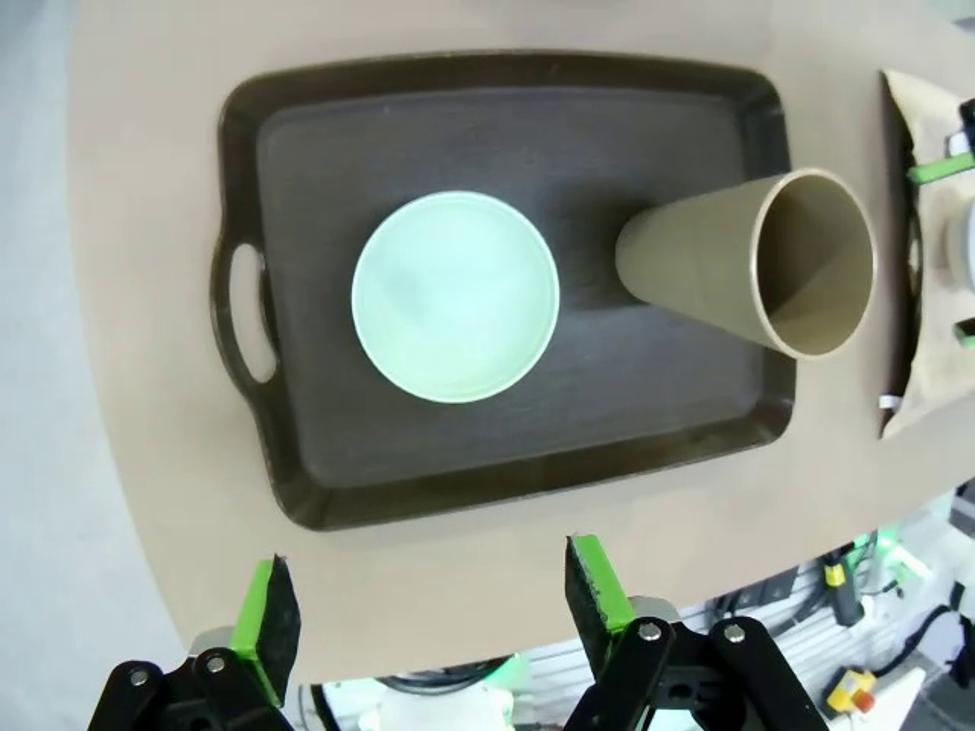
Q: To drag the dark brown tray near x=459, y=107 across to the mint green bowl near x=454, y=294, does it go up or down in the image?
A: down
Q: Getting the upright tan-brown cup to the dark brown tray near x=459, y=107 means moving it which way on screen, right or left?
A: left
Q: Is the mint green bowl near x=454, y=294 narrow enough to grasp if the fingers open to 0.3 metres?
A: yes
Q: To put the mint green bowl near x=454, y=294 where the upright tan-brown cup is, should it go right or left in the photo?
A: right
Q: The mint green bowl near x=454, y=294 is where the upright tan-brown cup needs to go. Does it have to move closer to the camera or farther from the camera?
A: farther
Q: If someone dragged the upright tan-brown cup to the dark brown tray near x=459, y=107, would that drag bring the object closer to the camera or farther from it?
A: farther
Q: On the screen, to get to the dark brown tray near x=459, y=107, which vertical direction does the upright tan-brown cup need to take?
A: up
